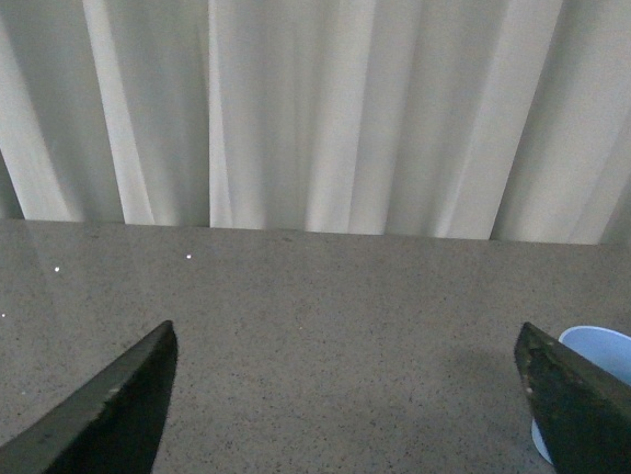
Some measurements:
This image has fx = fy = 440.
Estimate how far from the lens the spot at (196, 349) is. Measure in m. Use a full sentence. The camera is separated from the spot at (196, 349) by 0.452 m.
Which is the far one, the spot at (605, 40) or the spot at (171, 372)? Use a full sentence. Between the spot at (605, 40) and the spot at (171, 372), the one lying at greater depth is the spot at (605, 40).
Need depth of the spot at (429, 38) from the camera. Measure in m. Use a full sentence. From the viewpoint of this photo, the spot at (429, 38) is 0.541 m away.
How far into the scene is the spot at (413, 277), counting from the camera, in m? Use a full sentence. Relative to the camera, the spot at (413, 277) sits at a depth of 0.589 m.
